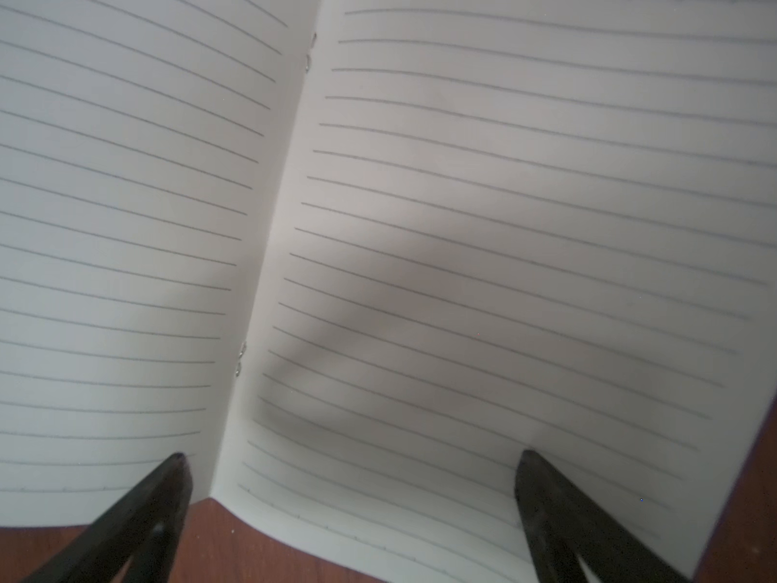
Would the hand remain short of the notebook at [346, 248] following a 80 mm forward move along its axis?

No

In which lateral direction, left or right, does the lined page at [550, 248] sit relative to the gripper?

Right

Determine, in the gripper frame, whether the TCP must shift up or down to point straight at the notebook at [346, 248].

Up

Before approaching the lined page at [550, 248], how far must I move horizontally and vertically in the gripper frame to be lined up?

5.2 cm to the right; 5.7 cm up

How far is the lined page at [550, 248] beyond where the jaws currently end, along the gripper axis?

About 2.1 cm

